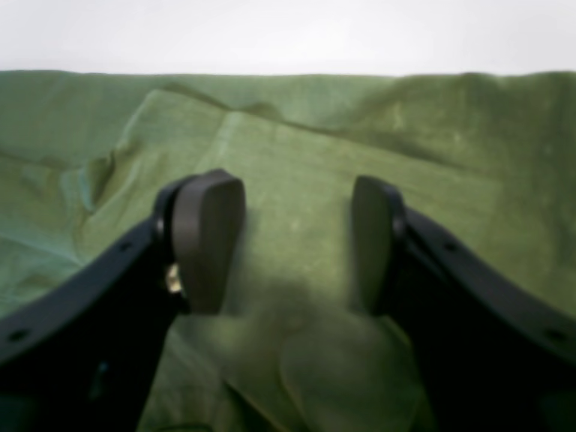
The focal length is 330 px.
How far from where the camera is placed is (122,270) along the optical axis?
0.070 meters

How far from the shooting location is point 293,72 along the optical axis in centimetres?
17.1

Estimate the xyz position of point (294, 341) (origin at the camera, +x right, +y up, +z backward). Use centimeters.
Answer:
(0.2, -4.5, -11.8)

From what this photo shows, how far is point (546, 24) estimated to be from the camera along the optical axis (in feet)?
0.479

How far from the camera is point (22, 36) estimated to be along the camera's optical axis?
0.219 meters

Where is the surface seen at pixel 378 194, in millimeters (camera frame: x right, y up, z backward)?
(26, 6, -95)

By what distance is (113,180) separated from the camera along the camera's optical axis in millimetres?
151

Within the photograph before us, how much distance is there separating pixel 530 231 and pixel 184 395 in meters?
0.137

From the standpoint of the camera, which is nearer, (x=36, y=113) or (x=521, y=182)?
(x=521, y=182)

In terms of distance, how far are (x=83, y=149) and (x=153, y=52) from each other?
7.4 centimetres

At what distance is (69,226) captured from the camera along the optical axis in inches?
5.86

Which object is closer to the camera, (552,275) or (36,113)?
(552,275)

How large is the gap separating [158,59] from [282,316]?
163 mm

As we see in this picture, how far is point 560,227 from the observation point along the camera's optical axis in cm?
11.0

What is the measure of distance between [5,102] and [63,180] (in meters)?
0.067

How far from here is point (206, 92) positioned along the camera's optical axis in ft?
0.528

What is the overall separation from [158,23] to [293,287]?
0.177 metres

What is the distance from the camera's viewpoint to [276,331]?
0.392 ft

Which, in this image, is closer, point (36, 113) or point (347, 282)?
point (347, 282)

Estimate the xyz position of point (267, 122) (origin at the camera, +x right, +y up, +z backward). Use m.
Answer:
(-0.009, 0.039, -0.140)

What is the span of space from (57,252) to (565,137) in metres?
0.212
